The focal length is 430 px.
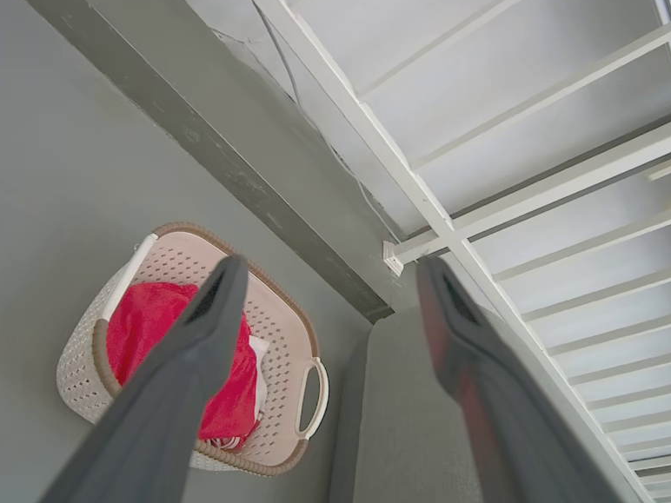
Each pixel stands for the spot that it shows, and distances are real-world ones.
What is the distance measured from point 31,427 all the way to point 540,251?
124.3cm

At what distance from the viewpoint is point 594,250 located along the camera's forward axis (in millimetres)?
992

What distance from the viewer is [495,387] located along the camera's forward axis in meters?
0.07

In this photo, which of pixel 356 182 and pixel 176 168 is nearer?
pixel 176 168

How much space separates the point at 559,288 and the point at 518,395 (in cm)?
127.3

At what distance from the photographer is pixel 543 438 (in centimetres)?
6.2

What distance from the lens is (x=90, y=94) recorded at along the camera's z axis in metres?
0.62

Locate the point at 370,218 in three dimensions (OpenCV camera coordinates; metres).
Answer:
(0.091, -0.087, 1.107)

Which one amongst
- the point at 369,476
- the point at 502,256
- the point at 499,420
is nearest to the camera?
the point at 499,420

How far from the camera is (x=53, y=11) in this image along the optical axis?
23.22 inches

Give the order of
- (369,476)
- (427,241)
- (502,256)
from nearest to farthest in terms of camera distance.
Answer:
(369,476) → (427,241) → (502,256)

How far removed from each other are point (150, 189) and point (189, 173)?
9.8 cm

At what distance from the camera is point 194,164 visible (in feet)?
2.45

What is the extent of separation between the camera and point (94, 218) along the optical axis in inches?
21.75

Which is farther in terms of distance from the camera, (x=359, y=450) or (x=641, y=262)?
(x=641, y=262)

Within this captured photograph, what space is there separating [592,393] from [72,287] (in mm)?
1517

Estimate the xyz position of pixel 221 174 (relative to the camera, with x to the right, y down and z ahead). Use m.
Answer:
(-0.209, -0.142, 0.766)

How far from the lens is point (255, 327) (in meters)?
0.63

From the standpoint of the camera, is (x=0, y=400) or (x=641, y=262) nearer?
(x=0, y=400)

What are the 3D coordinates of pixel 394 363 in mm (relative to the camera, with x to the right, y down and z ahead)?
(96, 184, 703)

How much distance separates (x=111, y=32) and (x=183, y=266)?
379 mm

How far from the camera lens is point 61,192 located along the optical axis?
527 mm

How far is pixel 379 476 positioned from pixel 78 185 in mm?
566
